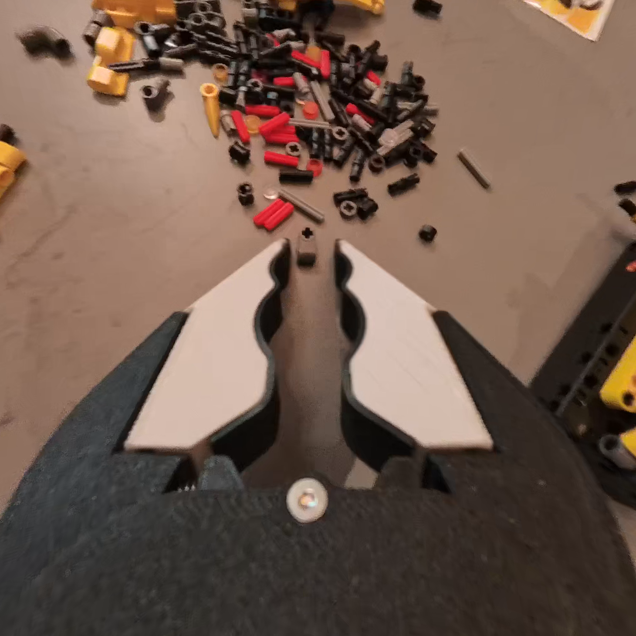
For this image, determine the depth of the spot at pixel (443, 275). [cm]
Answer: 16.3cm
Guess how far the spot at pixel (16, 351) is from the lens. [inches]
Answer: 5.2in
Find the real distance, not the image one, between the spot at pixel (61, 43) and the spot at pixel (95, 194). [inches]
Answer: 2.9in
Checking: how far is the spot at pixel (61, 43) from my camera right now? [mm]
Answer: 146mm
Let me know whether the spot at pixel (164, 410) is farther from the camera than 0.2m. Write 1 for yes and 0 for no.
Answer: 0
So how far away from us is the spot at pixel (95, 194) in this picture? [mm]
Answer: 145mm
